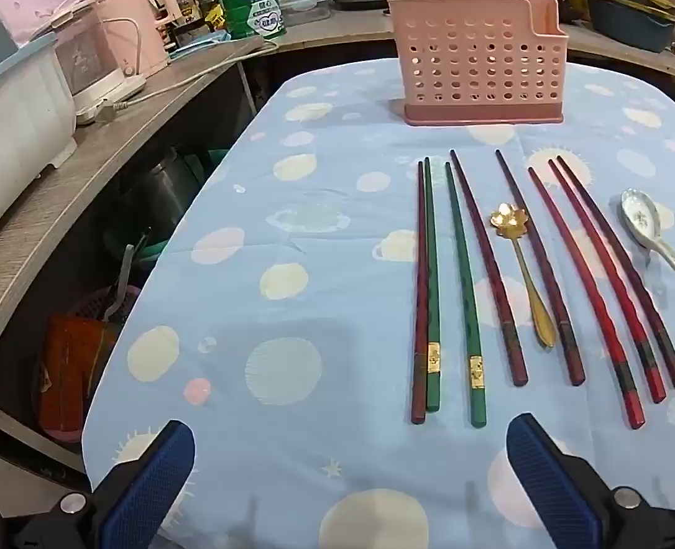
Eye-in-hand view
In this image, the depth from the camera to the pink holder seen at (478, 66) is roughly 13.0 in.
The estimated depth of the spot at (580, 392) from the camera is 6.8 in.
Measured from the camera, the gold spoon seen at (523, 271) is 9.3 in away.
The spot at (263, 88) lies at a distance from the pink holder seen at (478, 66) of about 25.4 in.
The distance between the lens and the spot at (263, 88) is 32.9 in.
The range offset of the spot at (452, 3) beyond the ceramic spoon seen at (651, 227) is 2.1 in.
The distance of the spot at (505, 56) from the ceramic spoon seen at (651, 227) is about 8.6 in.
